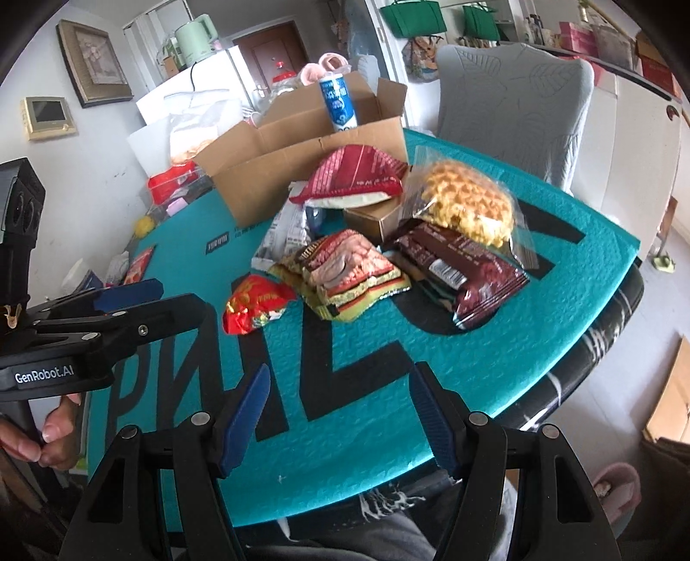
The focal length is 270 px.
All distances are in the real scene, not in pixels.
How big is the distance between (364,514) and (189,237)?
1.450ft

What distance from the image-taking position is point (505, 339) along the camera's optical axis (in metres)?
0.141

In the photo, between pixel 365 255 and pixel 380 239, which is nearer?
pixel 365 255

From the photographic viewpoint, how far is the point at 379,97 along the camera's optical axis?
361mm

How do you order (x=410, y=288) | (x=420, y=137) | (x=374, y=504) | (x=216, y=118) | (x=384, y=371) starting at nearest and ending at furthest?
(x=374, y=504), (x=384, y=371), (x=410, y=288), (x=420, y=137), (x=216, y=118)

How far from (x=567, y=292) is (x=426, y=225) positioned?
124mm

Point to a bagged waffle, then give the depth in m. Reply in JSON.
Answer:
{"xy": [468, 207], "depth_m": 0.174}

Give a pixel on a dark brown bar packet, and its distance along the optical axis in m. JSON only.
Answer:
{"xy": [466, 276], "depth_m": 0.156}

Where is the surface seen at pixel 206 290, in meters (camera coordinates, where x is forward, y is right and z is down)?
(0.272, -0.149, -0.005)

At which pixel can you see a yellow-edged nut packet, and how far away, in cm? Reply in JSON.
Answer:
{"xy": [345, 272], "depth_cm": 16.5}

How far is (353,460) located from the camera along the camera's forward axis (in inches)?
4.84

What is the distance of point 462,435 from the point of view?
2.60 inches

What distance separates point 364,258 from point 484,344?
3.75 inches

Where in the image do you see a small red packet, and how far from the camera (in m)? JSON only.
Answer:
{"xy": [255, 309], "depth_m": 0.194}

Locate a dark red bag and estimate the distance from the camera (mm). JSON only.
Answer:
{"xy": [349, 175], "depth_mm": 210}

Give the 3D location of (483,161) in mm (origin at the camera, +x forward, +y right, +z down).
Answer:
(291, 197, -182)

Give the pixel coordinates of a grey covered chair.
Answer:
(513,95)

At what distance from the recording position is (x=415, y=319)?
0.575ft

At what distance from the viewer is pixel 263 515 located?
10.9cm

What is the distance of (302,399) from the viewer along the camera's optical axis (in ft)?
0.524

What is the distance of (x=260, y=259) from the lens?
24.7cm

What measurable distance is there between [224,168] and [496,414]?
15.41 inches

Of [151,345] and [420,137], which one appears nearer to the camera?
[151,345]
